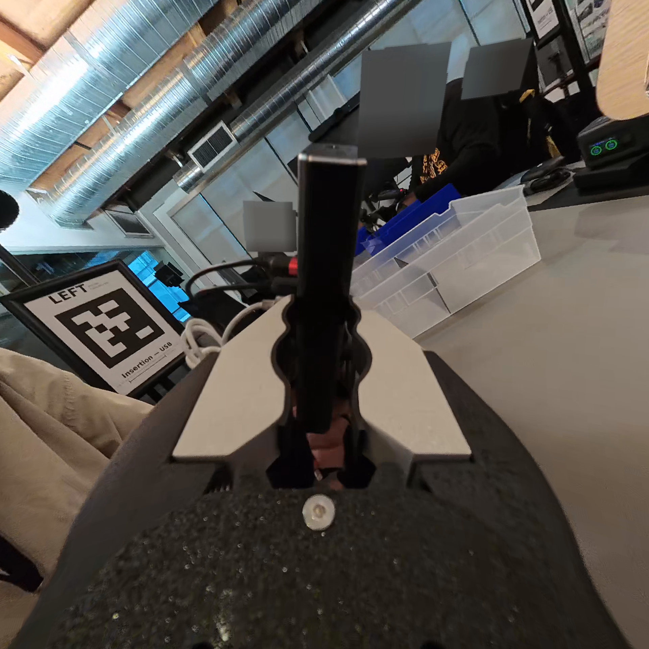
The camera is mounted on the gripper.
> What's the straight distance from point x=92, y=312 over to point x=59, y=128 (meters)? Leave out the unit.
2.82
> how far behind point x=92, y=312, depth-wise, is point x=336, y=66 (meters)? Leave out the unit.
3.62
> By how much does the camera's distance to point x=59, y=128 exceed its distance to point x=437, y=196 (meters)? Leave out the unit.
1.40
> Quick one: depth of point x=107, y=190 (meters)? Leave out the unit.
3.16
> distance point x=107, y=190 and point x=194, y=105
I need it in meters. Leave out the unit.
1.39
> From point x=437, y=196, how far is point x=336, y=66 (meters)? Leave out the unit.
4.96
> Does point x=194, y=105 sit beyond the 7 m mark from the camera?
no
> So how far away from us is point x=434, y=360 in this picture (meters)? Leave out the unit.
0.09
